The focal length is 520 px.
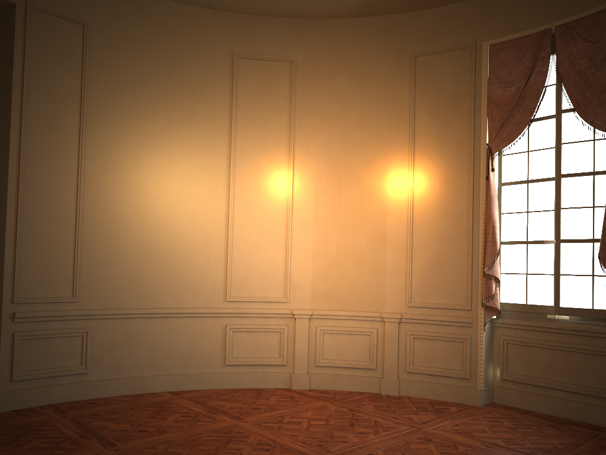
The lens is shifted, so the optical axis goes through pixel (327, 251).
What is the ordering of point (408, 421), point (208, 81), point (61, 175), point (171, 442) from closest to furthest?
1. point (171, 442)
2. point (408, 421)
3. point (61, 175)
4. point (208, 81)

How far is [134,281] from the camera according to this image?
18.1ft

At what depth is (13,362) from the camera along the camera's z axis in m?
4.79

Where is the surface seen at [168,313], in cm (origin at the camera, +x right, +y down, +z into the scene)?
(-171, 66, 566)

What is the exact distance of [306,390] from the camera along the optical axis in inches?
230

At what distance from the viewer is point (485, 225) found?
210 inches

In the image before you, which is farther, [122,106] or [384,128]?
[384,128]

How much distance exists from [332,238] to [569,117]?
2.70 m

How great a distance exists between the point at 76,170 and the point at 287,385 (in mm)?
3169

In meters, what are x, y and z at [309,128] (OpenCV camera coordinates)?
(-0.20, -1.42, 6.05)

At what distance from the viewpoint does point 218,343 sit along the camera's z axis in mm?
5854

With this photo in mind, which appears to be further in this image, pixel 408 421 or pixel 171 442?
pixel 408 421

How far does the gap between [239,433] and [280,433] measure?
33 centimetres

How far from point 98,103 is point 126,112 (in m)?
0.28

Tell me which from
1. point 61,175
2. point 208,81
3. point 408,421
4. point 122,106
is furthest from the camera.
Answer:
point 208,81

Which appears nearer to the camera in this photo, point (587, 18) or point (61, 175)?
point (587, 18)

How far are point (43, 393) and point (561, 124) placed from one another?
18.2ft

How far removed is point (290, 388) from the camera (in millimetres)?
5922

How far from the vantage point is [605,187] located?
15.7ft

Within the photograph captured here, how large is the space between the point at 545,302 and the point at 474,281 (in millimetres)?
705

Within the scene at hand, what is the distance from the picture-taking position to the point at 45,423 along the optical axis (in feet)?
14.5

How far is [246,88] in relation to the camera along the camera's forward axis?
236 inches

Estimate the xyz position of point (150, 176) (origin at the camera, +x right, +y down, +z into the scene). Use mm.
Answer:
(-1899, -802, 5622)
